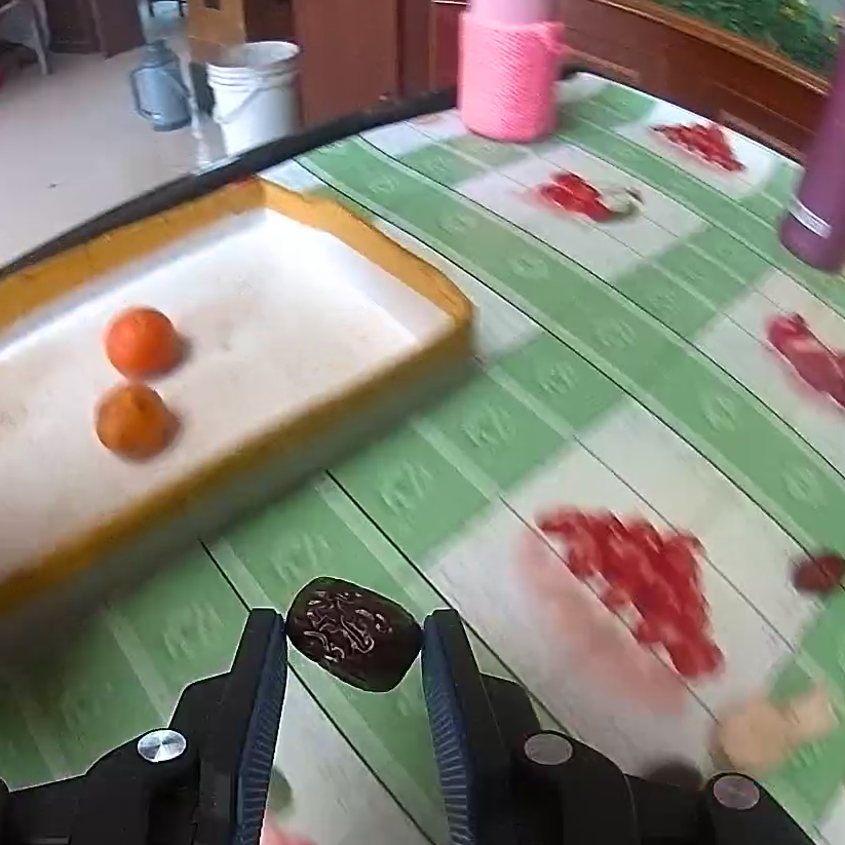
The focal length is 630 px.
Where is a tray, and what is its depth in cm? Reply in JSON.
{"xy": [459, 319], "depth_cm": 24.9}
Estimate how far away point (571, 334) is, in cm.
30.5
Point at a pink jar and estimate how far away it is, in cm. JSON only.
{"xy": [509, 52], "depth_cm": 37.0}
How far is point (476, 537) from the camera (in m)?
0.241
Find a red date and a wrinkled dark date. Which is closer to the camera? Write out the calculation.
Red date: pixel (820, 570), depth ≈ 20.5 cm
Wrinkled dark date: pixel (351, 634), depth ≈ 11.6 cm
Comparison: 11.6 < 20.5
Closer to the camera: wrinkled dark date
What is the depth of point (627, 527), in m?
0.239
